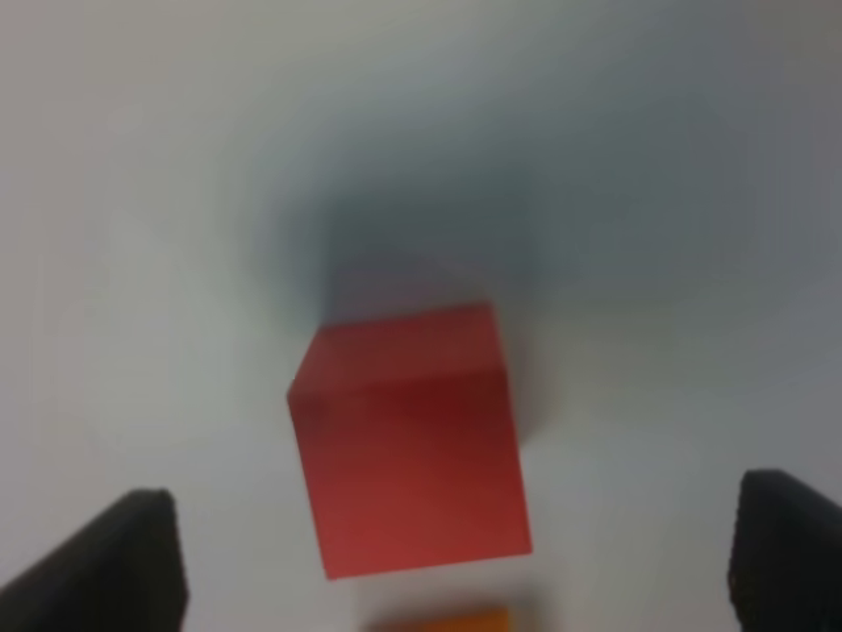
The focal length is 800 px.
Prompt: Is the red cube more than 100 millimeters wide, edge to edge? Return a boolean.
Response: false

